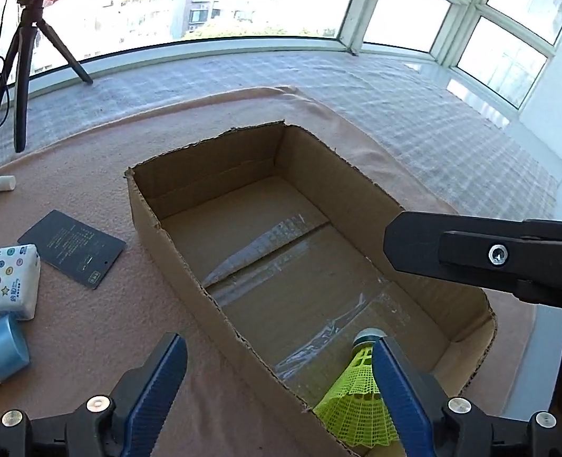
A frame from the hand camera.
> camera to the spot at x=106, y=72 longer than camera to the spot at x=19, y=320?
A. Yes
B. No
A.
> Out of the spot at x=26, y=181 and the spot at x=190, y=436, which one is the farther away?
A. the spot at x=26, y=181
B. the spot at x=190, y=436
A.
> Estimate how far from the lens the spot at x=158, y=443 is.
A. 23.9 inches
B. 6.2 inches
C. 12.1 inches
B.
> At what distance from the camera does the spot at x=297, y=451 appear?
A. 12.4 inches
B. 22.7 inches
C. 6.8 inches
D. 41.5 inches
C.
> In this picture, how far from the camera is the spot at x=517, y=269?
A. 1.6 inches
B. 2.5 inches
B.
